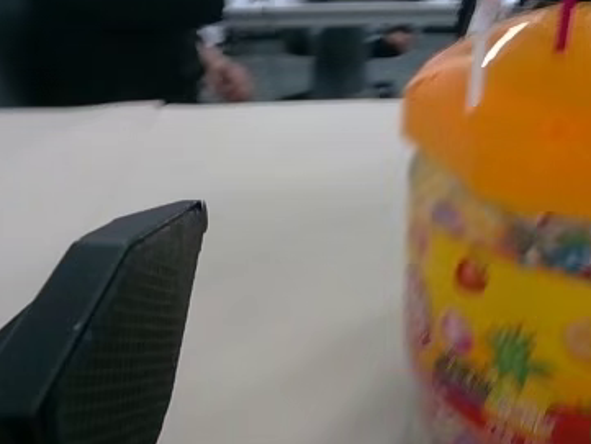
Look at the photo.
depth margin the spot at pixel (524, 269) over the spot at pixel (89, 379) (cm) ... 11.1
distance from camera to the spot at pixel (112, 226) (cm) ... 9.0
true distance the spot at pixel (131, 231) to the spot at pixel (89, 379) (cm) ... 2.2
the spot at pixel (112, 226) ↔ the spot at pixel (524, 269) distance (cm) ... 12.6
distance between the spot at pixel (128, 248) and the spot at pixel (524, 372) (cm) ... 15.4
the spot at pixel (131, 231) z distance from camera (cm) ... 8.4
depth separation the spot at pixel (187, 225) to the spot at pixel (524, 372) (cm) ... 9.6
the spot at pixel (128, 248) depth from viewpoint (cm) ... 7.7
